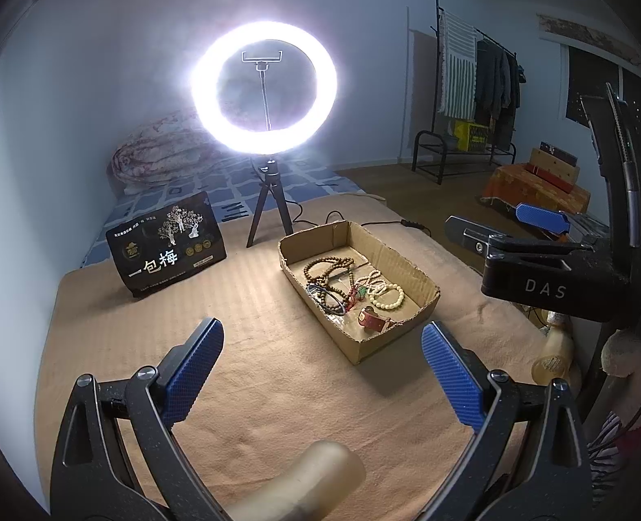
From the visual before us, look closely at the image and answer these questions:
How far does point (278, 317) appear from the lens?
40.3 cm

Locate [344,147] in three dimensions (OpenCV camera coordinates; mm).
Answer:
(194, -922, 1908)

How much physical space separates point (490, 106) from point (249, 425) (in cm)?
256.6

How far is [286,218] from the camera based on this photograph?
520mm

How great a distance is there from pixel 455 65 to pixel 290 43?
1907 mm

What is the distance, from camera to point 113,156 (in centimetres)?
77.2

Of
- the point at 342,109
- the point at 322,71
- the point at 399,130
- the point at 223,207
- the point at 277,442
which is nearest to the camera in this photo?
the point at 277,442

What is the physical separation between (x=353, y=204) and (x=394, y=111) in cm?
168.2

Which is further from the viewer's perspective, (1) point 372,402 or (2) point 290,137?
(2) point 290,137

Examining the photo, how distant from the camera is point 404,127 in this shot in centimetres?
198.8

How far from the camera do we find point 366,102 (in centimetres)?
172.7

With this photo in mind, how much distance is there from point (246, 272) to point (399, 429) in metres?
0.396

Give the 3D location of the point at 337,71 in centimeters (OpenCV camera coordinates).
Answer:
(12.8, -139.3, 147.7)

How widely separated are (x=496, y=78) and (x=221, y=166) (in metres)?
2.335

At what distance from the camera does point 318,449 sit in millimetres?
236

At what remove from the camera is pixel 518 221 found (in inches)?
51.61

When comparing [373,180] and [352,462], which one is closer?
[352,462]

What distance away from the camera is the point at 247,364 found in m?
0.333

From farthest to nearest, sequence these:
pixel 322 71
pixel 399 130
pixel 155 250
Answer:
pixel 399 130 → pixel 155 250 → pixel 322 71

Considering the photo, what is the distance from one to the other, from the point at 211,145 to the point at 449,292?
1137mm

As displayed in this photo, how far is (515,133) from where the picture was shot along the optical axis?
79.74 inches

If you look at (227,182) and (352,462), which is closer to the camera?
(352,462)

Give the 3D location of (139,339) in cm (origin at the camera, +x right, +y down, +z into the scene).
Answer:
(-32.1, 14.4, 34.6)
